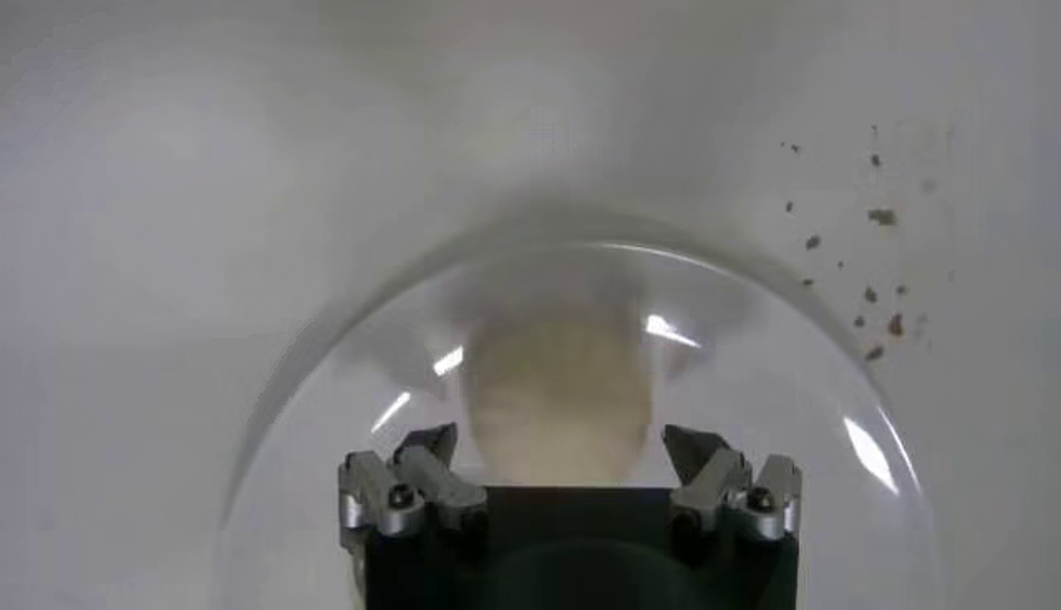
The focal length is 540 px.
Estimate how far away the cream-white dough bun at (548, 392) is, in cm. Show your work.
True size ≈ 8.3 cm
Endpoints: (463, 392), (652, 392)
Apparent size = 652 − 463 = 189 px
Distance = focal length × true size / apparent size = 540 × 8.3 / 189 = 23.7 cm
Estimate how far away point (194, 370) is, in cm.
23.3
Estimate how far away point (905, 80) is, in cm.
26.1
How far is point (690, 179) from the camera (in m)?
0.250
